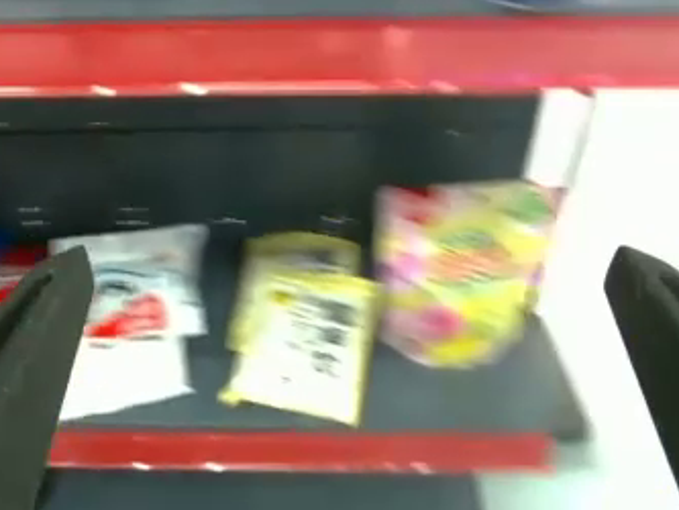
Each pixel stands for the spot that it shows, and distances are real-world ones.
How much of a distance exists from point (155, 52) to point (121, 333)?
0.408m

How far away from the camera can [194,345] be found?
746 millimetres

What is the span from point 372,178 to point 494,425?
1.077 feet

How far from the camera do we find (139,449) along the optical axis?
26.61 inches

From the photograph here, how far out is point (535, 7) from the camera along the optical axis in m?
0.386

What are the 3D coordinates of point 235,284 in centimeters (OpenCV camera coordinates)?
(-12.8, 3.9, 81.8)

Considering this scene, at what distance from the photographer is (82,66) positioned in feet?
1.283

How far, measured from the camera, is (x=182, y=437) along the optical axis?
67.1 cm

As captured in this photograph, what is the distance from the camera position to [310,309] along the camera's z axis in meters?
0.760

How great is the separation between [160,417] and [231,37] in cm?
43.3

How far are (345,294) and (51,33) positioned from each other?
464 mm

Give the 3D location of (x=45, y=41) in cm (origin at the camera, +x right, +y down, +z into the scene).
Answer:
(-17.0, -12.3, 38.5)

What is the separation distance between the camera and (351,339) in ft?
2.407

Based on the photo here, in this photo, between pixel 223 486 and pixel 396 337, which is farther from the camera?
pixel 223 486

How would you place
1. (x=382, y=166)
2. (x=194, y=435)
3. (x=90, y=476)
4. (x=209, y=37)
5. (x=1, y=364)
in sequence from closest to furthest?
(x=1, y=364)
(x=209, y=37)
(x=194, y=435)
(x=382, y=166)
(x=90, y=476)

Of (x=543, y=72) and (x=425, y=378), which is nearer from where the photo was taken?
(x=543, y=72)

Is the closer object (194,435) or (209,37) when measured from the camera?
(209,37)

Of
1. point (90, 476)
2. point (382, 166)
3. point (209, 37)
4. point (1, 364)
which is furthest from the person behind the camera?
point (90, 476)

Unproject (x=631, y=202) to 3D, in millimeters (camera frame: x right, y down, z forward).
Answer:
(737, -126, 1757)

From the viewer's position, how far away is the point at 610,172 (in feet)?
6.000

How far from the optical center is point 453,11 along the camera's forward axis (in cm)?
38.6

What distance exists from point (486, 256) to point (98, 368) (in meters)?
0.418

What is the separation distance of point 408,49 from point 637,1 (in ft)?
0.417
